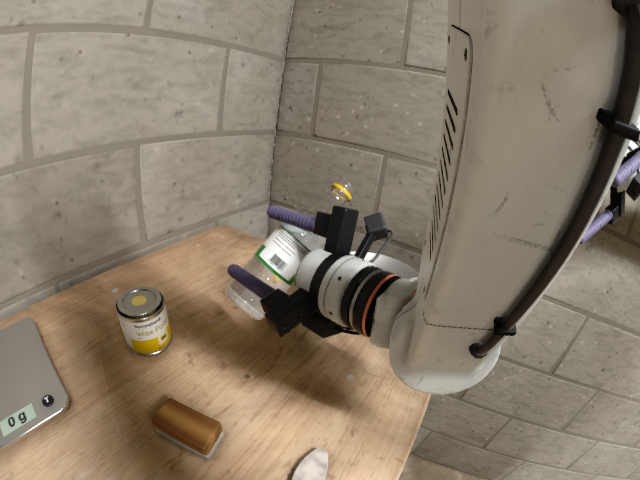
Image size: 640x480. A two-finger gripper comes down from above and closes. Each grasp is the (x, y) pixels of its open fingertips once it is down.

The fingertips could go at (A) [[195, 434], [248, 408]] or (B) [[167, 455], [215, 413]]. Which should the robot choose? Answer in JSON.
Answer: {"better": "B", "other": "finger_hits_object"}

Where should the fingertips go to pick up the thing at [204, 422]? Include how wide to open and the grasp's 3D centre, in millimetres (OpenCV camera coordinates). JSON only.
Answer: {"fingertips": [[175, 453], [203, 412]], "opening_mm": 63, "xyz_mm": [-143, 212, 251]}

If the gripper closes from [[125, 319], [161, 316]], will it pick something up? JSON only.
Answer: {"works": false, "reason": "too_narrow"}

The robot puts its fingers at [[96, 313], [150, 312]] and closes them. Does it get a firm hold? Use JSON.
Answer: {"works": false, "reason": "finger_hits_object"}

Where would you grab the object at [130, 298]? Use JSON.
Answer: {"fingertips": [[114, 325], [172, 310]]}

